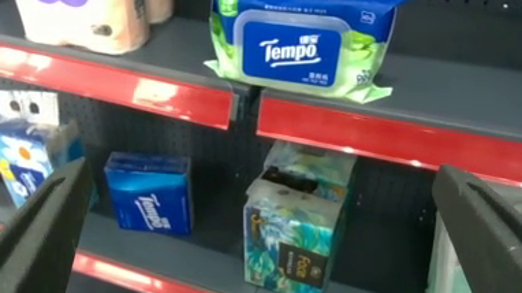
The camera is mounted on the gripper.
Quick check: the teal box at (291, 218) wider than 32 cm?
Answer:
no
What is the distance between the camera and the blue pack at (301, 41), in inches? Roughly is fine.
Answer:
17 in
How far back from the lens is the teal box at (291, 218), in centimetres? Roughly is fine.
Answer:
63 cm
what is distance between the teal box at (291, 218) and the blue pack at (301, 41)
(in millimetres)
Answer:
266 mm
